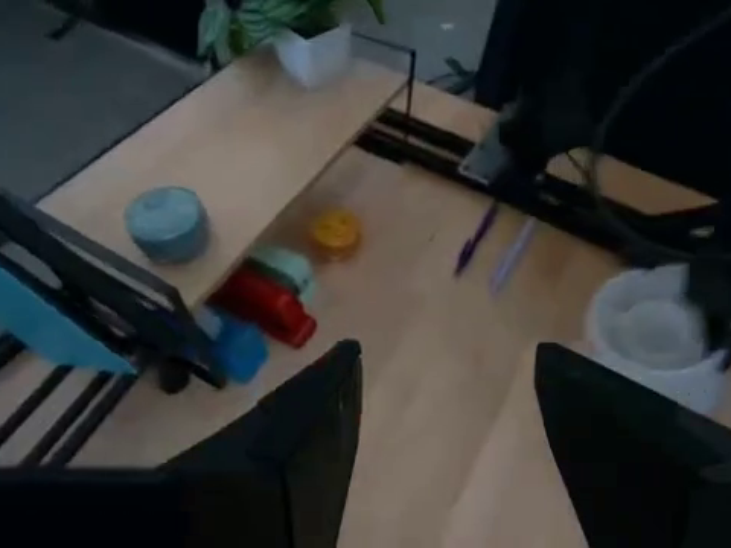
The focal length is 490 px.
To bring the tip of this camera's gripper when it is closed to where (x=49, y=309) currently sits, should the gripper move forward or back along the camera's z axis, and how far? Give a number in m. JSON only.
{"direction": "forward", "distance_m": 0.262}

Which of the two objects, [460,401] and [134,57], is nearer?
[460,401]

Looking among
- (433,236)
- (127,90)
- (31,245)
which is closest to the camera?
(31,245)

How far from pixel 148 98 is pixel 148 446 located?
1.99 meters

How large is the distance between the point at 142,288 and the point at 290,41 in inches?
12.67

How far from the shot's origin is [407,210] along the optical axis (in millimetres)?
682

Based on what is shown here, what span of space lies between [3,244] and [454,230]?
0.48 metres

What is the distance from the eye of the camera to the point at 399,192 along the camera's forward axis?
0.70 m

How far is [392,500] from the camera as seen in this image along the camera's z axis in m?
0.46

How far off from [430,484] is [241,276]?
29.3 cm

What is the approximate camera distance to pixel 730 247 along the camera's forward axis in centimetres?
34.1

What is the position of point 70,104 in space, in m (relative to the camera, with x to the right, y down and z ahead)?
(-1.199, -0.693, 2.093)

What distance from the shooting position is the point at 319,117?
0.56 m

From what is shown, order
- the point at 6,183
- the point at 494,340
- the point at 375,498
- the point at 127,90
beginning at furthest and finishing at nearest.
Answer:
the point at 127,90, the point at 6,183, the point at 494,340, the point at 375,498

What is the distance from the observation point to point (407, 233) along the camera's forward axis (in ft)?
2.16

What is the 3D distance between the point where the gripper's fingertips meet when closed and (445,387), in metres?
0.44

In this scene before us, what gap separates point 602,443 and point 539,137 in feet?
1.84

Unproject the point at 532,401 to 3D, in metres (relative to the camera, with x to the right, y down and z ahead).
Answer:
(0.181, 0.138, 0.520)

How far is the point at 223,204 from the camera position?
483mm

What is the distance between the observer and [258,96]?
0.58 meters

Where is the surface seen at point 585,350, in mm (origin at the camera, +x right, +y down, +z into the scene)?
(257, 90, 555)

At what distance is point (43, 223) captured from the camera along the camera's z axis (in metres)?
0.42

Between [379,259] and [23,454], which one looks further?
[379,259]

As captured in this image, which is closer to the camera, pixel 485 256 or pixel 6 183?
pixel 485 256

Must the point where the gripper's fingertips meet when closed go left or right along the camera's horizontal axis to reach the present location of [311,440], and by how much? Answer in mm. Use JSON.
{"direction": "left", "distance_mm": 25}

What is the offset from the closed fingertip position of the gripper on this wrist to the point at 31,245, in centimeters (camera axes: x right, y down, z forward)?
(-25.2, -4.0, 25.3)

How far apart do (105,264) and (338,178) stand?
38.1 centimetres
